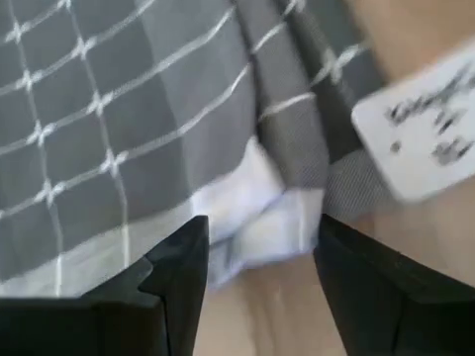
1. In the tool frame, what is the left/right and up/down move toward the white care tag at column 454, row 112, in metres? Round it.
right 0.06 metres, up 0.04 metres
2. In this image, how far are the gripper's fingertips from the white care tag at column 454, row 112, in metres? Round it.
0.08 metres
